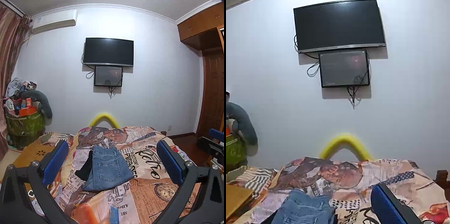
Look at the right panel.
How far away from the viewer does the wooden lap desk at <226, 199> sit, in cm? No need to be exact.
69 centimetres
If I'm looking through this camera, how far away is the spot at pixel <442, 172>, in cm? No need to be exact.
94 centimetres
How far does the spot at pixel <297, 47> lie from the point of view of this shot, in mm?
1519 millimetres
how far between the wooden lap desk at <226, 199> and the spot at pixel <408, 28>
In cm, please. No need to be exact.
182 centimetres
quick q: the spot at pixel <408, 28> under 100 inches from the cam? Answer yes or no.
yes
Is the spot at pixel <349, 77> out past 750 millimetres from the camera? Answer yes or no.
yes
